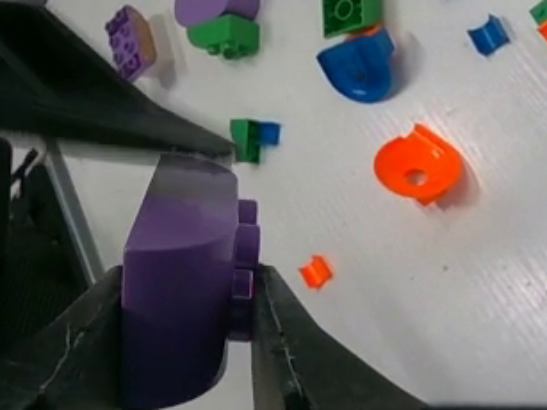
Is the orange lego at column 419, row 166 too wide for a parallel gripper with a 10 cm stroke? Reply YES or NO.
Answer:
NO
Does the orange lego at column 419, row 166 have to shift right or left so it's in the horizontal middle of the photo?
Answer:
Left
